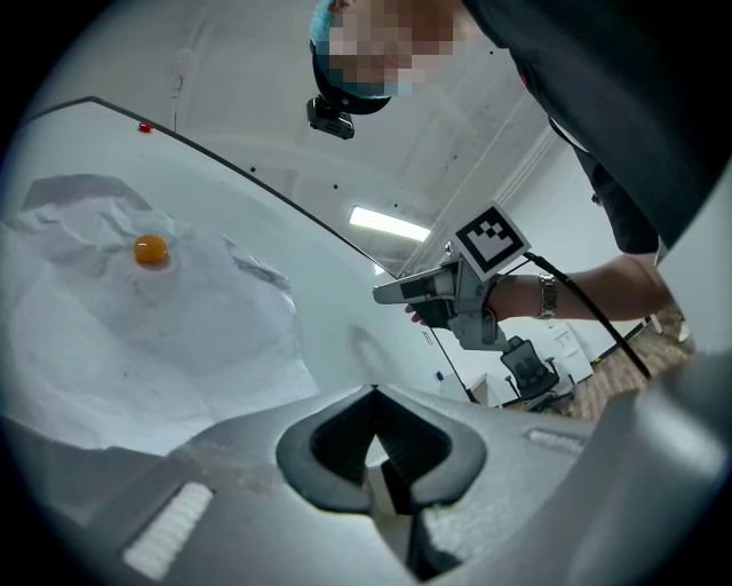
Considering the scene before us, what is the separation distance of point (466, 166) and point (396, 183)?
59.58 inches

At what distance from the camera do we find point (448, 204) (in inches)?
101.86

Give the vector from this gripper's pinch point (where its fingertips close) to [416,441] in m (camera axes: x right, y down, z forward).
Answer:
(0.015, 0.016, -0.044)

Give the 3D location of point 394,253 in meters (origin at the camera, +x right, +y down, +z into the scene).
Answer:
(0.516, -0.843, 3.483)

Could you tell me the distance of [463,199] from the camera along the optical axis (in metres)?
2.552

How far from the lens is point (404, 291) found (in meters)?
0.217

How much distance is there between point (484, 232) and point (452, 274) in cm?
5.7

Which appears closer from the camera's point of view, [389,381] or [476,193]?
[389,381]

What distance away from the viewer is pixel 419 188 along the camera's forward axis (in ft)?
8.726

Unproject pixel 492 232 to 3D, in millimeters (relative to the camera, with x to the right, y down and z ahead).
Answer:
(125, -62, 148)

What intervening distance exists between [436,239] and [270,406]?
3459 millimetres

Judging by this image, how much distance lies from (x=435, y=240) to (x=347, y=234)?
1654 mm

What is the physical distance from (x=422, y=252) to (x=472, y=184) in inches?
59.59

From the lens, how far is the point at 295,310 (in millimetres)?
179

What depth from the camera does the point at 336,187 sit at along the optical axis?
2.233 metres

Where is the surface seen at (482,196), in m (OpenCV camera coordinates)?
(2.051, -1.783, 2.563)

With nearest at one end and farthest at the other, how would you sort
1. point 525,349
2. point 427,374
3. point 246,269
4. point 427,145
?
point 246,269 → point 427,374 → point 525,349 → point 427,145

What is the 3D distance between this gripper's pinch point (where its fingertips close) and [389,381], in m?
0.163

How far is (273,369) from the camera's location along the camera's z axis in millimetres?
126

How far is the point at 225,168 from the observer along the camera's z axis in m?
0.236

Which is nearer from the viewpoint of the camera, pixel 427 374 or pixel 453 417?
pixel 453 417

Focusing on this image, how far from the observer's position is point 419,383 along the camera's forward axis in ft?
1.056

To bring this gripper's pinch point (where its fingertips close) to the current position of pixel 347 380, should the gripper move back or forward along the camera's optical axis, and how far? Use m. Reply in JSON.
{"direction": "forward", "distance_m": 0.079}

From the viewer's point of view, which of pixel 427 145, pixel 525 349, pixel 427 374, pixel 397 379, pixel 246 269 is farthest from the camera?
pixel 427 145

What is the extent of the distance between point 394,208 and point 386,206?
0.166m

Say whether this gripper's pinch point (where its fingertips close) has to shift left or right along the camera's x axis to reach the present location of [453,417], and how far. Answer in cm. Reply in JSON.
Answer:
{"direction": "right", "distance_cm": 2.9}

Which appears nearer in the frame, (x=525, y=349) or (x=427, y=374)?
(x=427, y=374)
